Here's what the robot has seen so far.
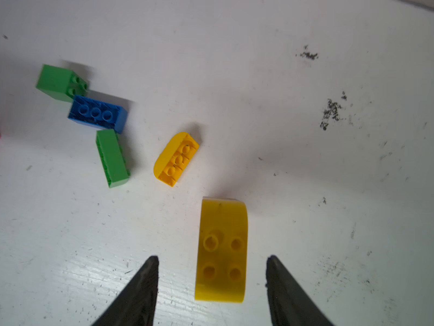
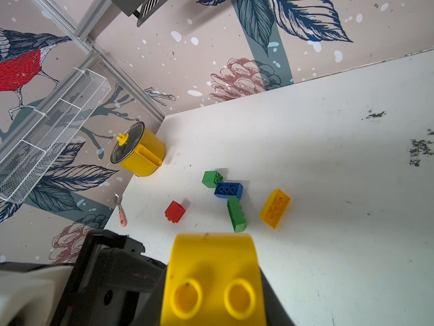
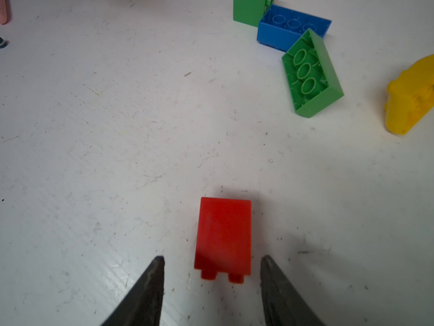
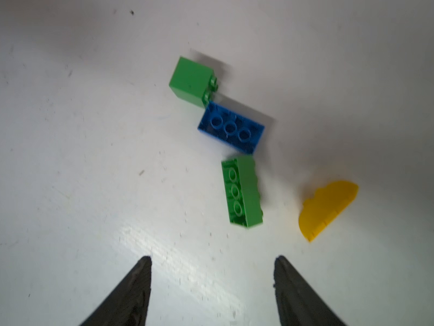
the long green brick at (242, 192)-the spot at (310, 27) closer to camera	The long green brick at (242, 192)
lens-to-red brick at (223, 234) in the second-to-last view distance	10.7 cm
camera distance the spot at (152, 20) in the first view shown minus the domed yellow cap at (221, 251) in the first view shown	16.8 cm
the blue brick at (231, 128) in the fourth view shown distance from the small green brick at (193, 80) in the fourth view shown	6.0 cm
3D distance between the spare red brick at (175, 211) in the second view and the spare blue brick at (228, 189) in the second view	15.6 cm
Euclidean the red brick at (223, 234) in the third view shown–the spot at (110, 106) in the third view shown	17.0 cm
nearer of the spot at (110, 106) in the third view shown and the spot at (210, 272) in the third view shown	The spot at (210, 272) in the third view shown
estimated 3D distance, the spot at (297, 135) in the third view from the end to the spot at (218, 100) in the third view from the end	37.9 cm
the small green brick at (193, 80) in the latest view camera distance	18.6 cm
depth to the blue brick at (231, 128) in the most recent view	19.3 cm
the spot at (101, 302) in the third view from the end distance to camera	11.5 cm
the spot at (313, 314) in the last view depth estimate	6.3 cm
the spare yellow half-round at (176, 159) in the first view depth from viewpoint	23.6 cm
